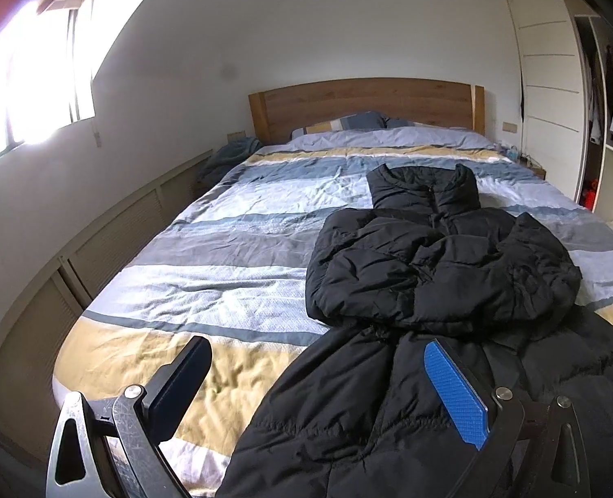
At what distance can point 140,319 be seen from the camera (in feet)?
1.318

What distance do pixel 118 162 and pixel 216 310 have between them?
1199 millimetres

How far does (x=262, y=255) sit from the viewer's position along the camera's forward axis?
53.3cm

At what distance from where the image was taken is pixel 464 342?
8.71 inches

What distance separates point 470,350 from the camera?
0.209 metres

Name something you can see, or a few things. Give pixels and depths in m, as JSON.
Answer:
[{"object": "black puffer coat", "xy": [435, 274], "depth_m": 0.292}, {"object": "bed", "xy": [231, 249], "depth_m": 0.572}, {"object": "headboard", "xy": [366, 105], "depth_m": 1.586}]

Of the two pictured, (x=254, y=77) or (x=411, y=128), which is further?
(x=254, y=77)

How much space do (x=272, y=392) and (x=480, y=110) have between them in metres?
2.185

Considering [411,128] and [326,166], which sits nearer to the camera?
[326,166]

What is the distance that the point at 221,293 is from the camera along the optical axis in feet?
1.458

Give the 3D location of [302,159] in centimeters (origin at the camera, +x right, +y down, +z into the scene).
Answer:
(-2.5, -48.4, 129.4)

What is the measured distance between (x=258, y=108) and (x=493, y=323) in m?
1.962

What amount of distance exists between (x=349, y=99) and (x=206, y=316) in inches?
69.27

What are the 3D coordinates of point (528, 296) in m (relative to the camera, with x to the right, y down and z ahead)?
(0.254, 0.049, 0.201)

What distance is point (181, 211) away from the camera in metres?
1.622

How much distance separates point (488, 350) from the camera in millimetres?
207

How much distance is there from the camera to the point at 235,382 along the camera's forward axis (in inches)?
11.57

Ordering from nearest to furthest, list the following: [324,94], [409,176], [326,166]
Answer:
[409,176], [326,166], [324,94]
